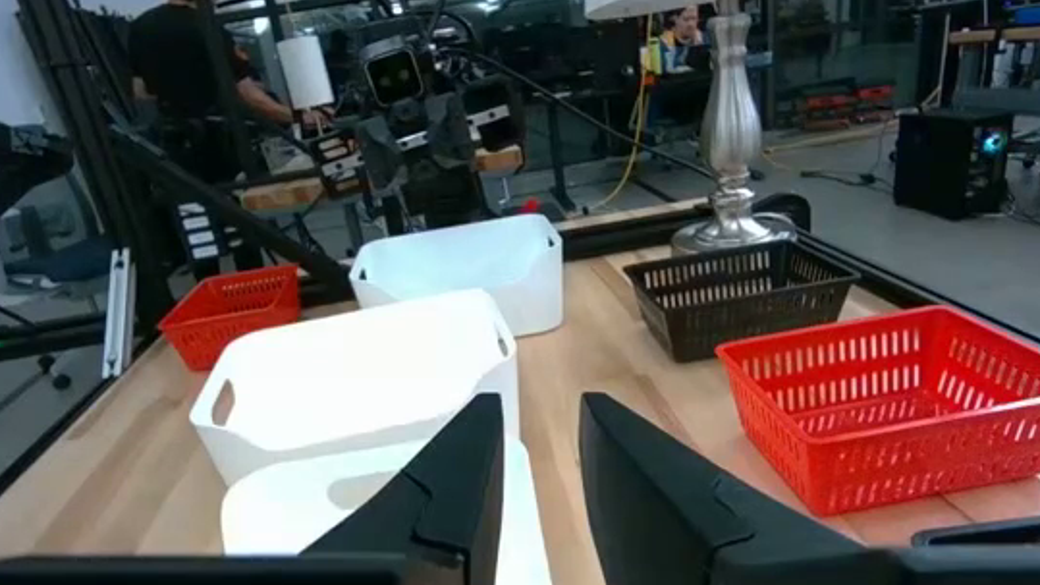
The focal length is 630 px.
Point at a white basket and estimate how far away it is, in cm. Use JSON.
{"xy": [494, 255], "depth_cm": 67.1}
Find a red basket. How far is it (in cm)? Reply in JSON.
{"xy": [903, 408], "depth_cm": 39.8}
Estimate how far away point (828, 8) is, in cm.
469.3
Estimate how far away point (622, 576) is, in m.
0.089
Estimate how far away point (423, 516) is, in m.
0.066
